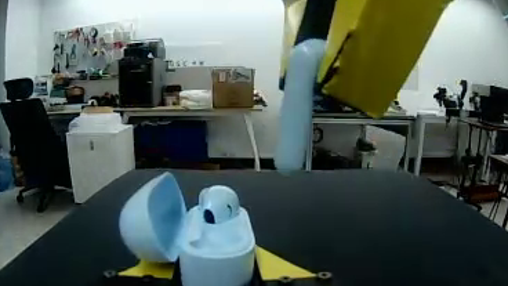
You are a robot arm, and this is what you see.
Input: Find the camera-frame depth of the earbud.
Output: Approximately 104 millimeters.
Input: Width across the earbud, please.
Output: 15 millimeters wide.
